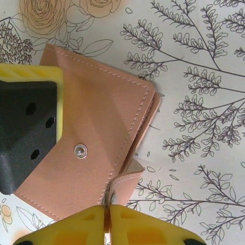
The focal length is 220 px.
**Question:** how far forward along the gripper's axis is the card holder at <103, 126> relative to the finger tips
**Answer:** approx. 0.050 metres

